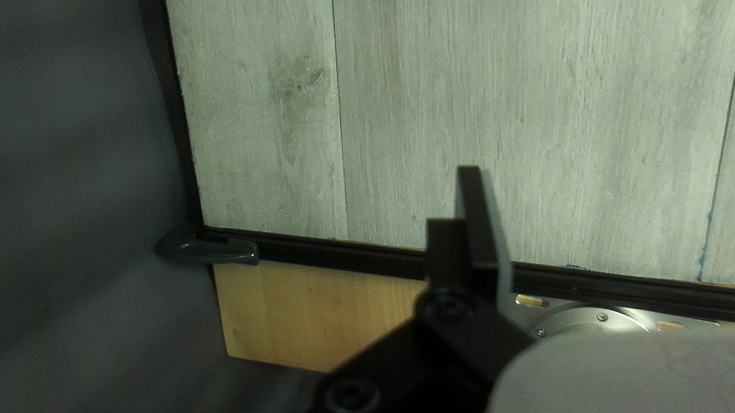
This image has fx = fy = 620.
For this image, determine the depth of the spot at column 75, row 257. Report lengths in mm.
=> The spot at column 75, row 257 has a depth from the camera of 535 millimeters.
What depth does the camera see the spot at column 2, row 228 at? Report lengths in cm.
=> Seen from the camera, the spot at column 2, row 228 lies at a depth of 47.7 centimeters.
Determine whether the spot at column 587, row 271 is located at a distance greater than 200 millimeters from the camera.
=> Yes.
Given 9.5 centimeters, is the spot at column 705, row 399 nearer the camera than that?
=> Yes.
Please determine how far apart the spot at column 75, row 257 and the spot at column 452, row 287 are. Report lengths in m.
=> From the spot at column 75, row 257 to the spot at column 452, row 287 it is 0.496 meters.
